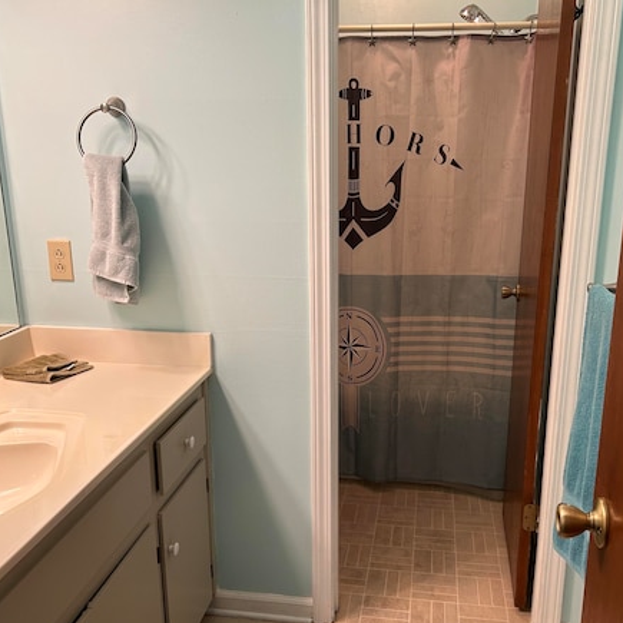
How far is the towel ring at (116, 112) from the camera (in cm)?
173.2
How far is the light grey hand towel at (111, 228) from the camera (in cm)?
174.0
